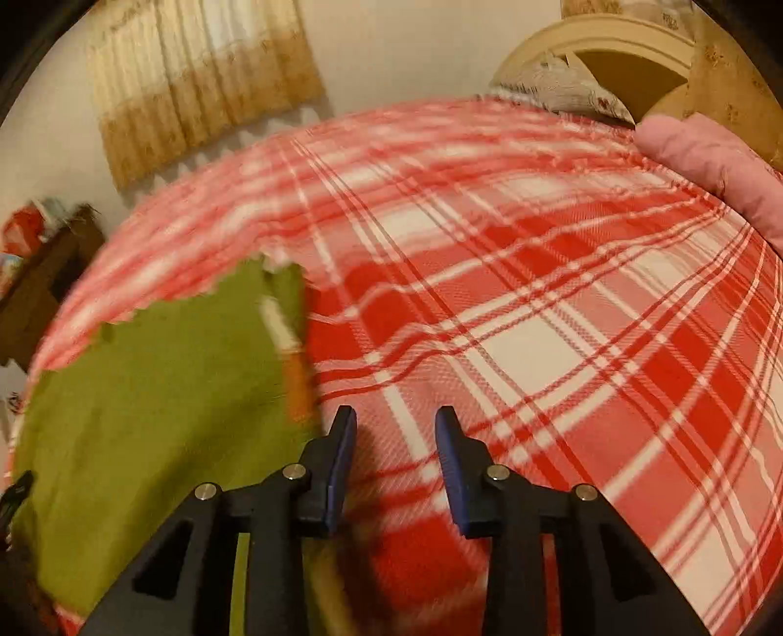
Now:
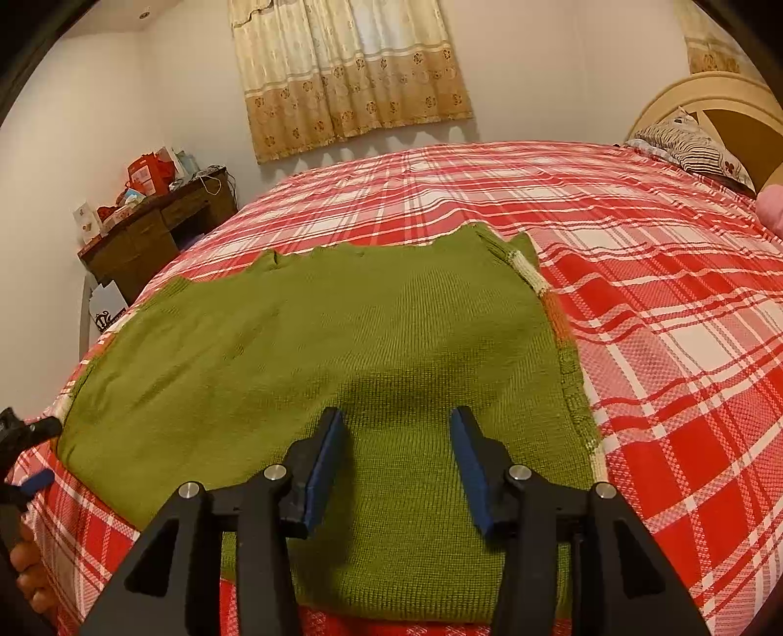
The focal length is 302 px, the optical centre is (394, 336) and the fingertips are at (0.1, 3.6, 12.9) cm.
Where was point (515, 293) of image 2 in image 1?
[259, 355]
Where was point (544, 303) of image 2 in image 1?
[280, 368]
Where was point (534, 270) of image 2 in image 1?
[279, 322]
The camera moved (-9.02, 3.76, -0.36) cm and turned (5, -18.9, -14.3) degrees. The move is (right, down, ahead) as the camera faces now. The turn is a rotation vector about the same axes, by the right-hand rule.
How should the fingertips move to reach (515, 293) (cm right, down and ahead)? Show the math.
Same point in image 1: (259, 355)
Lens distortion: too large to triangulate
Estimated depth: about 14.8 cm
Right of the camera: about 6.3 cm
Down from the camera: about -2.2 cm
Offset = (right, down, depth) - fingertips = (6.3, -2.2, 14.8) - (0.1, 3.6, 12.9) = (6.2, -5.8, 1.9) cm
Between the fingers? no
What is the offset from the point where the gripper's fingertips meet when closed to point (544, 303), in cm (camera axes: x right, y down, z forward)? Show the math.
Same point in image 1: (280, 368)
Lens distortion: too large to triangulate
Estimated depth: about 13.7 cm
Right of the camera: about 7.5 cm
Down from the camera: about -1.7 cm
Offset = (right, down, depth) - fingertips = (7.5, -1.7, 13.7) - (0.1, 3.6, 12.9) = (7.4, -5.3, 0.8) cm
Between the fingers? no
